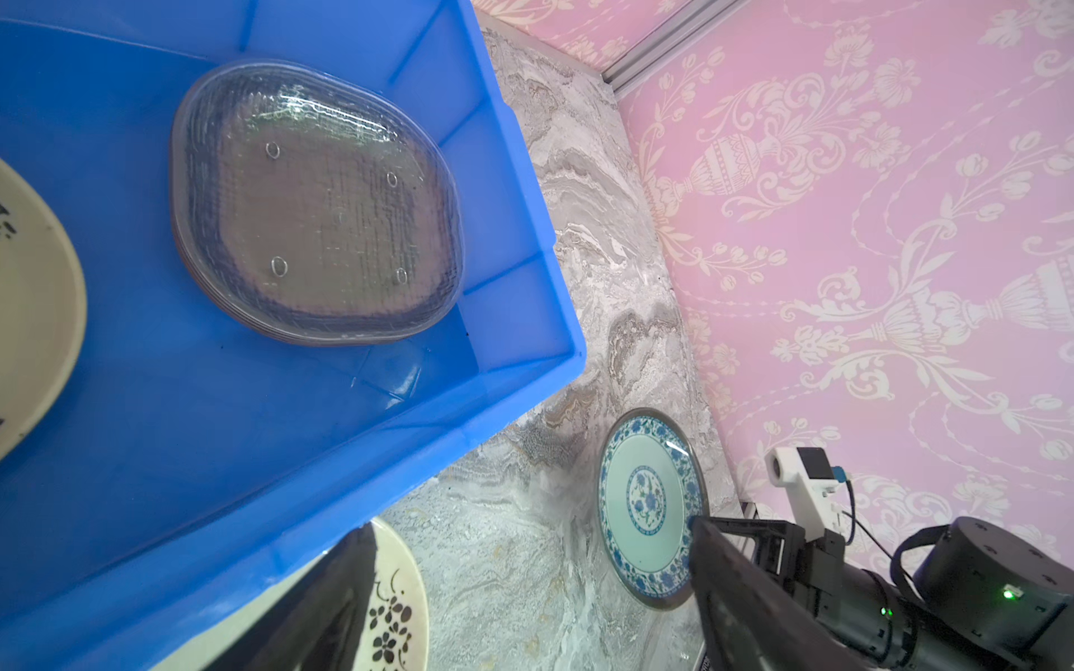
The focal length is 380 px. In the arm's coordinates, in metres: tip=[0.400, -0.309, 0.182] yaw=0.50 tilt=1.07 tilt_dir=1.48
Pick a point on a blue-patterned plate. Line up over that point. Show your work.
Blue-patterned plate: pixel (650, 485)
Where the gripper would land: (320, 508)
Gap right in the picture ≈ 0.281 m
Gap up in the picture ≈ 0.007 m
Picture right, in the arm's axes = (cos(yaw), sin(yaw)) = (cos(0.50), sin(0.50)) = (0.878, 0.479)
Picture up, in the arm's axes = (-sin(yaw), cos(yaw)) = (-0.479, 0.878)
Move = gap right × picture right + gap up × picture up = 0.281 × (0.878, 0.479) + 0.007 × (-0.479, 0.878) = (0.243, 0.141) m
Target = tip + move = (0.400, -0.309) + (0.243, 0.141) = (0.643, -0.168) m
Length of the move = √(0.243² + 0.141²) = 0.281 m
Lined up before the move (within 0.02 m)? 0.281 ≥ 0.02, so no
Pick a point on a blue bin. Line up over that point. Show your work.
Blue bin: pixel (218, 445)
Where the gripper would land: (320, 508)
Gap right in the picture ≈ -0.050 m
Gap up in the picture ≈ 0.027 m
Picture right, in the arm's axes = (cos(yaw), sin(yaw)) = (cos(0.50), sin(0.50)) = (0.878, 0.479)
Picture up, in the arm's axes = (-sin(yaw), cos(yaw)) = (-0.479, 0.878)
Move = gap right × picture right + gap up × picture up = -0.050 × (0.878, 0.479) + 0.027 × (-0.479, 0.878) = (-0.057, 0.000) m
Target = tip + move = (0.400, -0.309) + (-0.057, 0.000) = (0.343, -0.309) m
Length of the move = √((-0.057)² + 0.000²) = 0.057 m
Lined up before the move (within 0.02 m)? 0.057 ≥ 0.02, so no
